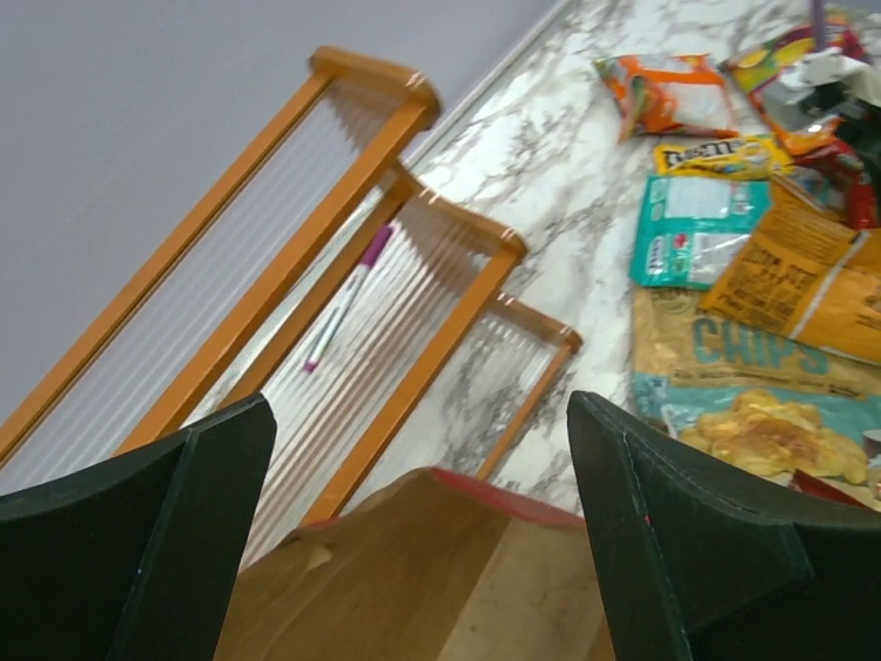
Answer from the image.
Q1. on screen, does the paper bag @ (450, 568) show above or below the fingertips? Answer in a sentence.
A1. In the 2D image, the paper bag @ (450, 568) is below the fingertips.

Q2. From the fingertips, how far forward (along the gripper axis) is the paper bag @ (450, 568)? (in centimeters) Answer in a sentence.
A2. Projected onto the approach axis, the distance from the fingertips to the paper bag @ (450, 568) comes to 5.8 centimeters.

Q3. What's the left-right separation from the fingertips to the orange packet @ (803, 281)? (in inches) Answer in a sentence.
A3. Lining my fingers up with the orange packet @ (803, 281) takes a sideways move of 12.4 inches to the right.

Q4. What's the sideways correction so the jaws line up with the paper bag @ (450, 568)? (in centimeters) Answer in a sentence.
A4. The left/right displacement of the paper bag @ (450, 568) relative to the tool tip is 1.2 centimeters to the right.

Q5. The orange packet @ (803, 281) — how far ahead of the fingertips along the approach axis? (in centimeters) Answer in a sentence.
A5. In the gripper's forward direction, the gap from the tips to the orange packet @ (803, 281) measures 24.5 centimeters.

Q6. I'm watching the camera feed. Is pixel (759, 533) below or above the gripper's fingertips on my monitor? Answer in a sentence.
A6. In the picture, pixel (759, 533) is below the gripper's fingertips.

